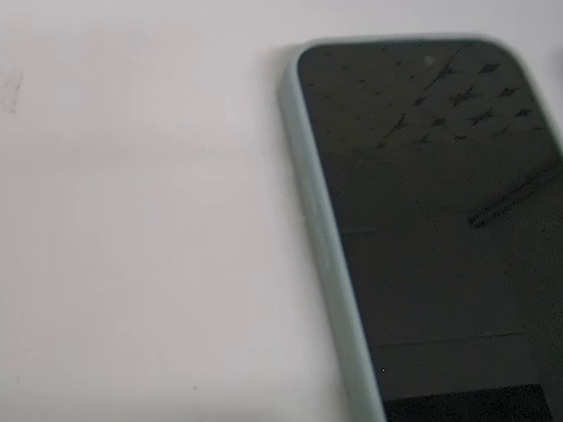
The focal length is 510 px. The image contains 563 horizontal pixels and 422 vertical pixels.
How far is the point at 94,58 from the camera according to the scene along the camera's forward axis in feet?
0.518

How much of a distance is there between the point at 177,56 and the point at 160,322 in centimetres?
8.5

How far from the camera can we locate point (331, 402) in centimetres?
13.2

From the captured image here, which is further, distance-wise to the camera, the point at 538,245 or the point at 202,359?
the point at 538,245

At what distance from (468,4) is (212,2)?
0.308ft

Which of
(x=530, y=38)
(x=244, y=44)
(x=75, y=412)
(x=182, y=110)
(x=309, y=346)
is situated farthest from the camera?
(x=530, y=38)

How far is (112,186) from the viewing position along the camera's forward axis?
138 millimetres

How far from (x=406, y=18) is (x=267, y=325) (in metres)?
0.123

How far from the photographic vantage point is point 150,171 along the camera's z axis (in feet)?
0.474

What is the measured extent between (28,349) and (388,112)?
0.122 metres

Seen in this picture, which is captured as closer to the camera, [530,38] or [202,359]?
[202,359]

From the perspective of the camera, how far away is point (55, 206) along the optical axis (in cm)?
13.0

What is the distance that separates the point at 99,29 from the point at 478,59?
122 millimetres

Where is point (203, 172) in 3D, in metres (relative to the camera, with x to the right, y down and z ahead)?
(-0.023, -0.010, 0.149)

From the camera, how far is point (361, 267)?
0.466 ft

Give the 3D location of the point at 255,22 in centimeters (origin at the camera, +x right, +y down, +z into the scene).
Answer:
(-1.1, -6.1, 18.5)

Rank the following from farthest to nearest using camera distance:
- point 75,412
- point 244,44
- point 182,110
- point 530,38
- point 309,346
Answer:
point 530,38, point 244,44, point 182,110, point 309,346, point 75,412

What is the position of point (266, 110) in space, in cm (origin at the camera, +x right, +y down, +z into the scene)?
(-0.6, -2.9, 16.7)

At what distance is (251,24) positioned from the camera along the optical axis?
0.602ft

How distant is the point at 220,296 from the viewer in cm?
13.4

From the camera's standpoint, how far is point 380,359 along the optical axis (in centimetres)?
13.4

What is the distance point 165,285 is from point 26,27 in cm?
9.8

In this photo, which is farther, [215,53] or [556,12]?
[556,12]
